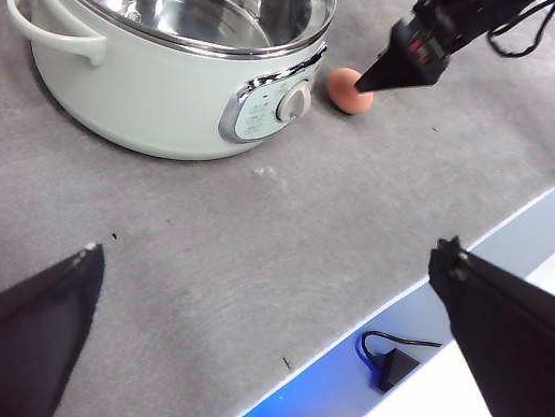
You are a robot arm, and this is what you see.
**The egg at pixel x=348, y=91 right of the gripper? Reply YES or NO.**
YES.

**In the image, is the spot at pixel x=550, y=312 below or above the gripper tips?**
The spot at pixel x=550, y=312 appears below the gripper tips in the image.

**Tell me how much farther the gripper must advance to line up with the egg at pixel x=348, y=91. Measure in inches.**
16 in or so.

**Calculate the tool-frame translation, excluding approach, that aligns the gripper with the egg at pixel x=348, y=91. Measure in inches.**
It's 3 in right and 2 in down in the gripper's frame.

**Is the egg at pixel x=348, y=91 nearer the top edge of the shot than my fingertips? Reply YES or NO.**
YES.

